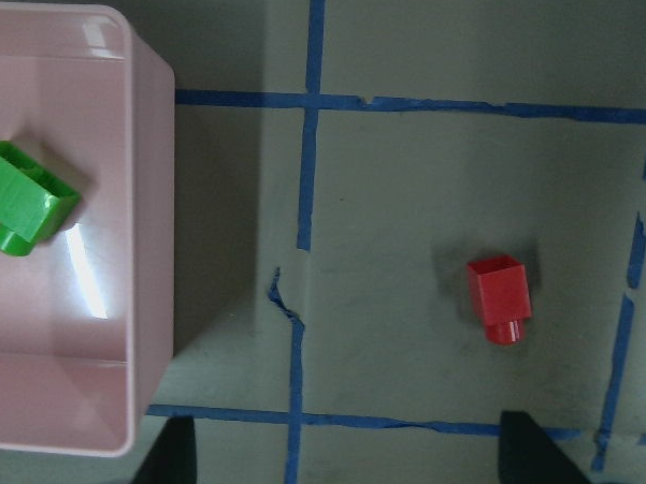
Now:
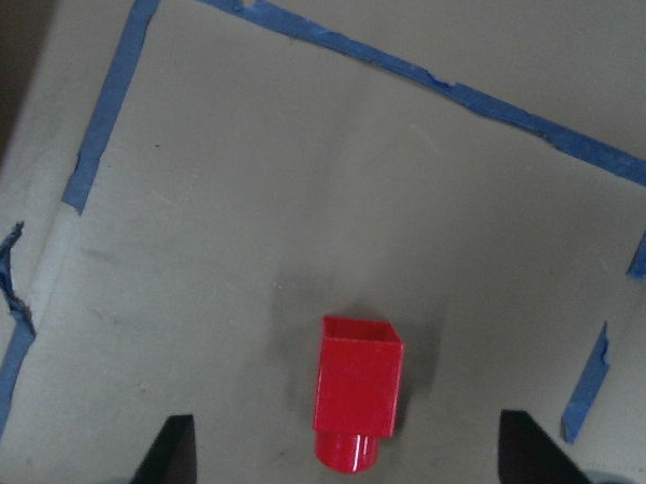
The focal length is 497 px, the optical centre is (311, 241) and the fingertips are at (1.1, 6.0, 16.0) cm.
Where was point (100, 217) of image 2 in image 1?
[321, 250]
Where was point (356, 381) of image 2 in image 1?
[502, 293]
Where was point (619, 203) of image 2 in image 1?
[626, 139]
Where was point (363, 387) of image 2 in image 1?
[507, 295]
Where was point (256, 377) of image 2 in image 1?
[436, 310]
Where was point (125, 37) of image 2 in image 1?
[304, 144]
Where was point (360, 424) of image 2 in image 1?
[511, 315]
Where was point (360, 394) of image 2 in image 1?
[506, 299]
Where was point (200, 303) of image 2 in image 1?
[392, 279]
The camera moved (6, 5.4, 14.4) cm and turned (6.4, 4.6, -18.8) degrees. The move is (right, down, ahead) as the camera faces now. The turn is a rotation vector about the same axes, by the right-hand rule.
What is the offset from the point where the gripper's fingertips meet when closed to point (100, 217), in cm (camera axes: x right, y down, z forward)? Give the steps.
Same point in image 1: (321, 250)
Lens distortion: small
Corrected for the turn = (321, 250) rotated by (-6.4, -4.6, 18.8) degrees = (269, 301)
Disparity in x = 269 - 100 = 169 px
Pixels from centre = 269 - 311 = -42 px
Depth = (focal length · move right - pixels from centre · move ahead) / disparity = (497 · 6 - (-42) · 14.4) / 169 = (2982 - (-604.8)) / 169 = 3586.8 / 169 = 21.2 cm
Right of the camera = (x - centre x) · depth / focal length = (100 - 311) · 21.2 / 497 = -9.0 cm
Down from the camera = (y - centre y) · depth / focal length = (217 - 241) · 21.2 / 497 = -1.0 cm
Offset = (right, down, depth) - fingertips = (-9.0, -1.0, 21.2) - (1.1, 6.0, 16.0) = (-10.1, -7.0, 5.2) cm
Between the fingers? no
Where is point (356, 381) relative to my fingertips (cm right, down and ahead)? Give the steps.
Same point in image 1: (502, 293)
Lens distortion: small
Corrected for the turn = (502, 293) rotated by (-6.4, -4.6, 18.8) degrees = (427, 400)
Disparity in x = 427 - 356 = 71 px
Pixels from centre = 427 - 311 = 116 px
Depth = (focal length · move right - pixels from centre · move ahead) / disparity = (497 · 6 - 116 · 14.4) / 71 = (2982 - 1670.4) / 71 = 1311.6 / 71 = 18.5 cm
Right of the camera = (x - centre x) · depth / focal length = (356 - 311) · 18.5 / 497 = 1.7 cm
Down from the camera = (y - centre y) · depth / focal length = (381 - 241) · 18.5 / 497 = 5.2 cm
Offset = (right, down, depth) - fingertips = (1.7, 5.2, 18.5) - (1.1, 6.0, 16.0) = (0.6, -0.8, 2.5) cm
Between the fingers? no
